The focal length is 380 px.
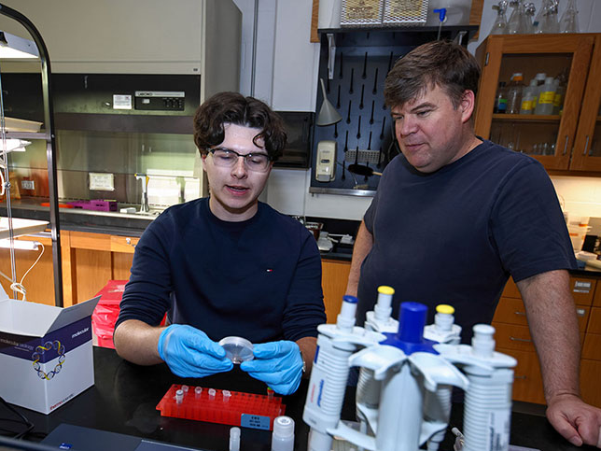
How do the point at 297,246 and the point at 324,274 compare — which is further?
the point at 324,274

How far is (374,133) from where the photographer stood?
2831mm

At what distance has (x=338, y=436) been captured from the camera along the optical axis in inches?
18.5

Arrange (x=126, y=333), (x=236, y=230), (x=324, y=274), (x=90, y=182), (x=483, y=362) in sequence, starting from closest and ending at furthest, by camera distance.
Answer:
(x=483, y=362), (x=126, y=333), (x=236, y=230), (x=324, y=274), (x=90, y=182)

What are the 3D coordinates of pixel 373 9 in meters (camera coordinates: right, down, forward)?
(0.44, -1.32, 2.40)

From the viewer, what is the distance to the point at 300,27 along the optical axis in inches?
110

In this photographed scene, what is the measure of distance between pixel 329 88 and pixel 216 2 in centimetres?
96

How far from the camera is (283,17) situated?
2.78 m

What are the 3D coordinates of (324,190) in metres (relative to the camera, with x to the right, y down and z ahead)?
(0.17, -0.27, 2.89)

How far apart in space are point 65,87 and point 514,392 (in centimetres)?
353

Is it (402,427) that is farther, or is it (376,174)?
(376,174)

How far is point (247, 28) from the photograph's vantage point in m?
2.96

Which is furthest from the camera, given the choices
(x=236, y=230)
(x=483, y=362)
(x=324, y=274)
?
(x=324, y=274)

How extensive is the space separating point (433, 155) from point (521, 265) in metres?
0.40

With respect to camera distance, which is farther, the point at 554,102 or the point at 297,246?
the point at 554,102

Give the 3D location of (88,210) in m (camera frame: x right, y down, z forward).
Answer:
(-1.56, -0.11, 2.62)

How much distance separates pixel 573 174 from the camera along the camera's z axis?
2555 millimetres

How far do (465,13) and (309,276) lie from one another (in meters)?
2.07

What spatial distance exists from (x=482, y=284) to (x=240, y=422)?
0.83 meters

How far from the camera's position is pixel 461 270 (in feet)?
3.93

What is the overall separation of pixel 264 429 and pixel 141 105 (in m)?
2.32

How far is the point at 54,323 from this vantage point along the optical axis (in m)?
0.72

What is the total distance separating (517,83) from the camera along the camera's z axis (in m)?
2.58
